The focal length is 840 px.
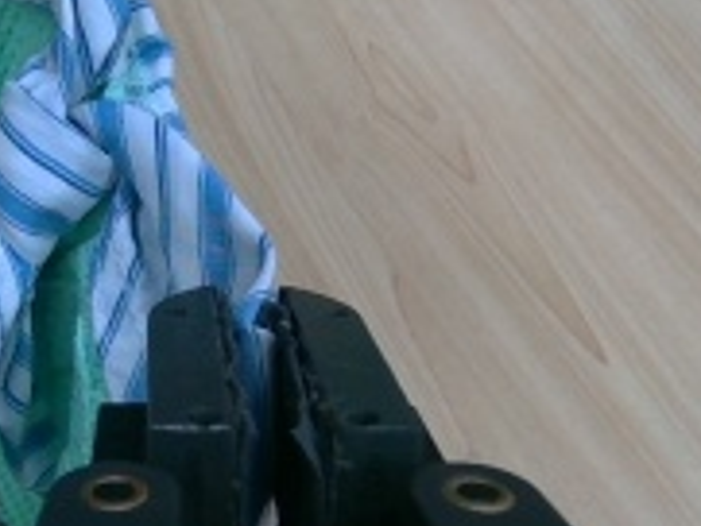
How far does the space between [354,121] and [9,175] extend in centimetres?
19.9

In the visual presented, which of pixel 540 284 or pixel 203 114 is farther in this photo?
pixel 540 284

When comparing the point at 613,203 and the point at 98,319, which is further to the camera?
the point at 613,203

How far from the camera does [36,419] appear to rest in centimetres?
10.4

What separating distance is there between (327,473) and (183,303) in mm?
25

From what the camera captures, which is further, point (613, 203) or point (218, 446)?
point (613, 203)

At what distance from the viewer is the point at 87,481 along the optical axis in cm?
6.6

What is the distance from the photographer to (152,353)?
8.1 centimetres

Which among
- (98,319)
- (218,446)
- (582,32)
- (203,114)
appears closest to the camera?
(218,446)

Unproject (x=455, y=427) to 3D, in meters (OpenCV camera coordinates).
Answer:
(0.028, 0.047, 0.248)

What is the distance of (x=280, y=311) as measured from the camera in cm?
9.6

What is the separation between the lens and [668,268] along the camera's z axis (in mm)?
313

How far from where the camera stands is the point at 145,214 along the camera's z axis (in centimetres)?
9.4

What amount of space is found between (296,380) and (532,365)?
0.193m

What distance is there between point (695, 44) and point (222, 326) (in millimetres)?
342

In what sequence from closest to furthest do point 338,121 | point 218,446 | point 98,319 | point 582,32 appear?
point 218,446 < point 98,319 < point 338,121 < point 582,32

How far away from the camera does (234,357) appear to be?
8.6 centimetres

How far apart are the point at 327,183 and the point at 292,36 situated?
0.188ft

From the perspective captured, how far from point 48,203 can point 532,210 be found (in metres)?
0.225

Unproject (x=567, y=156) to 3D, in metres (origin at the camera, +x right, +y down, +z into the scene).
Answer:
(0.073, -0.037, 0.318)

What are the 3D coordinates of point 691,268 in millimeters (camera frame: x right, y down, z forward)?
(114, 3, 318)

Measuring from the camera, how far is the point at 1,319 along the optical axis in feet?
0.305

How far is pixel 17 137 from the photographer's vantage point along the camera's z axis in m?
0.092
